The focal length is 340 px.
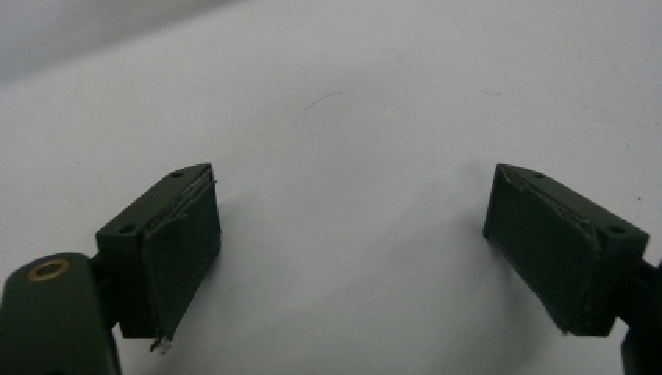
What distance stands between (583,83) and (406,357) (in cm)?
12.3

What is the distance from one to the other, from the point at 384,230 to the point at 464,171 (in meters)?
0.04

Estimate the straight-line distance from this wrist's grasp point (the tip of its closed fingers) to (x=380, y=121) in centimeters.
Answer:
2.9

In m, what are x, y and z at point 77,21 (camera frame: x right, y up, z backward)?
(-0.108, 0.071, -0.143)

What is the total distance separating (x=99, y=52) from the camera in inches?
5.35

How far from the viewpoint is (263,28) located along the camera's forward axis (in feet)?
0.47

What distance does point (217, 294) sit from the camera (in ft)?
0.32

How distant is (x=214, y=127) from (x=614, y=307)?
0.12 meters

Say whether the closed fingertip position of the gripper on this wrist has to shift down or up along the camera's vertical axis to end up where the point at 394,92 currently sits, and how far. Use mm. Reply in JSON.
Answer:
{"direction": "up", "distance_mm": 38}

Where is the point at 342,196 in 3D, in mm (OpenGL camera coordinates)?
(4, -3, -110)

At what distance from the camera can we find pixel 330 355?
0.296ft

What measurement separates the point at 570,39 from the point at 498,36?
30 mm

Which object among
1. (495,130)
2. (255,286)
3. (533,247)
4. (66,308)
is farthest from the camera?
(495,130)

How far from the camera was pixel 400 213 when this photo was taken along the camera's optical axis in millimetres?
107

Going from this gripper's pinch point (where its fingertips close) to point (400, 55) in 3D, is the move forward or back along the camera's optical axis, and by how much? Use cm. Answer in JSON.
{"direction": "forward", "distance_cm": 2.4}

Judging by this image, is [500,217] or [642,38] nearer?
[500,217]

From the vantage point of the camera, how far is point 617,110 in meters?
0.12

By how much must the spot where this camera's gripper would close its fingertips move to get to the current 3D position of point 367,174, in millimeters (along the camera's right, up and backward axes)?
(2, 6, -2)

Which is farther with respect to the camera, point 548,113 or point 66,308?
point 548,113

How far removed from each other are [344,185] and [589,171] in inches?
3.30

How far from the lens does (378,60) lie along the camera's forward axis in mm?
135

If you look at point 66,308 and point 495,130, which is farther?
point 495,130

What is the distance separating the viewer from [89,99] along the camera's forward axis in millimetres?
126

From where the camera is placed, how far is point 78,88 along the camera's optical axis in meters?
0.13

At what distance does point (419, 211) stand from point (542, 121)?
0.06 m

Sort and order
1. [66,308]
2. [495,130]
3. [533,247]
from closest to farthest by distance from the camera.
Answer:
[66,308], [533,247], [495,130]

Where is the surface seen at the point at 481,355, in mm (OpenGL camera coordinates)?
(40, -45, -90)
